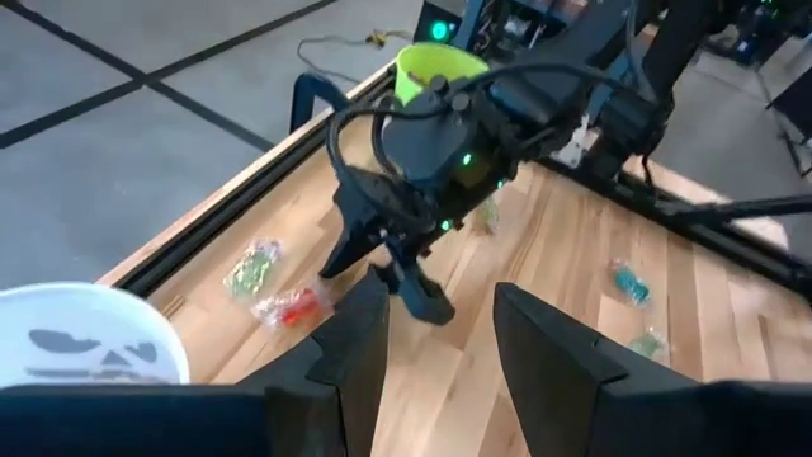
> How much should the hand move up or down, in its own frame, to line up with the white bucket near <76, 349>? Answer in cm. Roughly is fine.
down 11 cm
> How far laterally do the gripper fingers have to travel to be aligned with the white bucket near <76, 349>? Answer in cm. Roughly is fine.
left 23 cm
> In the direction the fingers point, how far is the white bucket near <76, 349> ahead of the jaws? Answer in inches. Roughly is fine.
around 5 in
